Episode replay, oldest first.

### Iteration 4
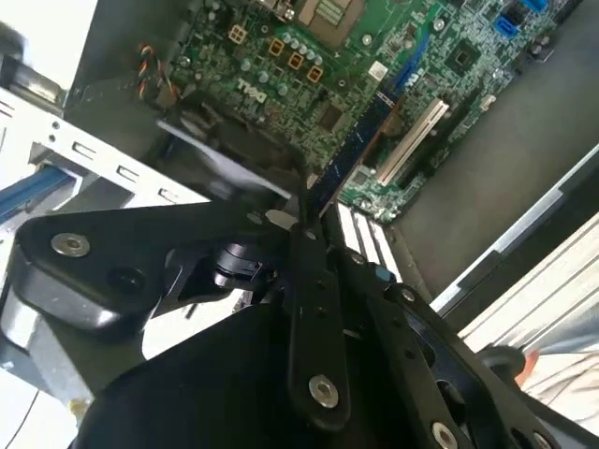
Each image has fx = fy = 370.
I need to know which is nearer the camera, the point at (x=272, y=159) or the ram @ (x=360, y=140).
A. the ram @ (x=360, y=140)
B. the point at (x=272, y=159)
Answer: A
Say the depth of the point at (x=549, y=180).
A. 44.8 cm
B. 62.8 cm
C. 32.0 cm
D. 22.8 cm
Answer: D
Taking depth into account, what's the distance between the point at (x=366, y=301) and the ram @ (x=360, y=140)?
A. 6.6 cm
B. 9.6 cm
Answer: A
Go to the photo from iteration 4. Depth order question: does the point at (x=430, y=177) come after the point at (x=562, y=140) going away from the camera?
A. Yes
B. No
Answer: A
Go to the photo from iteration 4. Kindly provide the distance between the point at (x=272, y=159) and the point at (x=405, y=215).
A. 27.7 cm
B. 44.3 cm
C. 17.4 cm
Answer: C

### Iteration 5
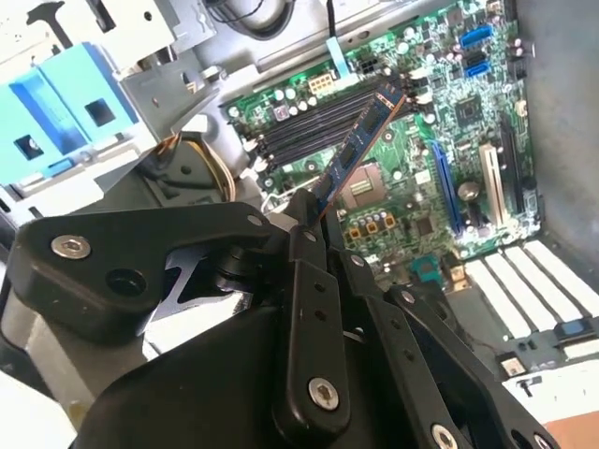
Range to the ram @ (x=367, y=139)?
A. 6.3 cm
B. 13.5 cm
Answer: B
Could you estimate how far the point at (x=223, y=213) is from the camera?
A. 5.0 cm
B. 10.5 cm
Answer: B

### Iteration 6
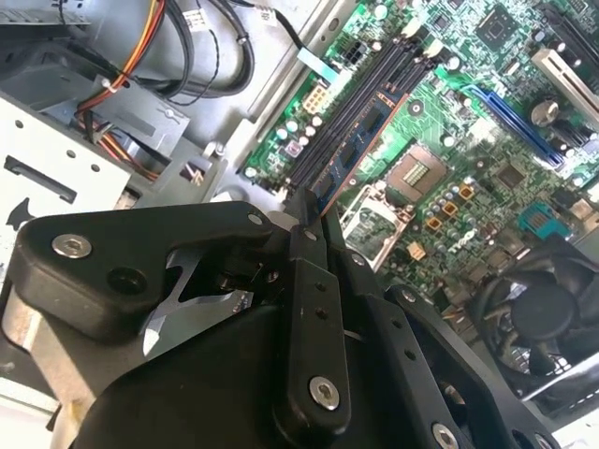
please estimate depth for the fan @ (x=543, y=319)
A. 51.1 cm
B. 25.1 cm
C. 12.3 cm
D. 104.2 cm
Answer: B
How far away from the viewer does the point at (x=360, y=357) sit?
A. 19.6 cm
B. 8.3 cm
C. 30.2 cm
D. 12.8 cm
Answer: B

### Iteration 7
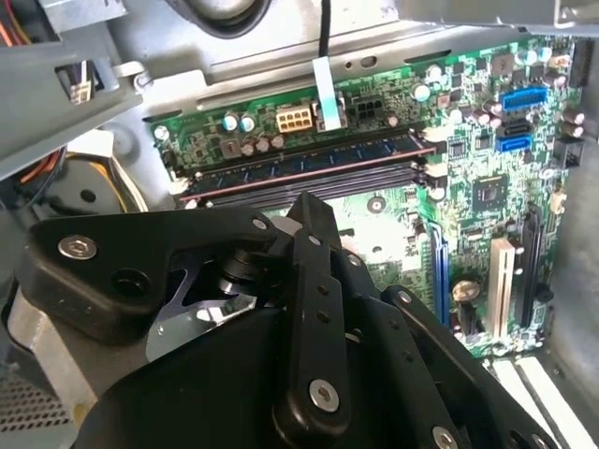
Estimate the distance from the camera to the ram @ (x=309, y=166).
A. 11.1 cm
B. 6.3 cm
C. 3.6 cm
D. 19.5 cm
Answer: D
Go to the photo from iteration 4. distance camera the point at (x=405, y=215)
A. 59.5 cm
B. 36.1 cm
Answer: B
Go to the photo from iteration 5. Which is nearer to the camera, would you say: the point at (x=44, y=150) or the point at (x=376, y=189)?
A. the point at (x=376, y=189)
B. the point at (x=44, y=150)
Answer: B
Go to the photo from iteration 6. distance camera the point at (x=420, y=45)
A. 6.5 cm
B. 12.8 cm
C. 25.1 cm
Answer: C
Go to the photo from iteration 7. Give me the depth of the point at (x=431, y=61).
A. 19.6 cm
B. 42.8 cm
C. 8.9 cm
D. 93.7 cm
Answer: A
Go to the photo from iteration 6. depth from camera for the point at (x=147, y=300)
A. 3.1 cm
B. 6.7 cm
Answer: B
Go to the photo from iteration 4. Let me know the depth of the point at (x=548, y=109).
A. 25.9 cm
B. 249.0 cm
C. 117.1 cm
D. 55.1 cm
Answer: A
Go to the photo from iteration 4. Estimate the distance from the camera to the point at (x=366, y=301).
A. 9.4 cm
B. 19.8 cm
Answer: A
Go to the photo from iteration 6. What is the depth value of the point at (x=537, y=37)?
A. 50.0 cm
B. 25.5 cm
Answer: B
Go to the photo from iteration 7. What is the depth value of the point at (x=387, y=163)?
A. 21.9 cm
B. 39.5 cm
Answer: A
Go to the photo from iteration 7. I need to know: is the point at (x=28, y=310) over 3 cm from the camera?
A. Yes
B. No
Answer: A
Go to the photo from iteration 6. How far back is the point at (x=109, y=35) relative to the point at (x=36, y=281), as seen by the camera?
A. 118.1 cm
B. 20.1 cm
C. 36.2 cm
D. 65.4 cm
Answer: B
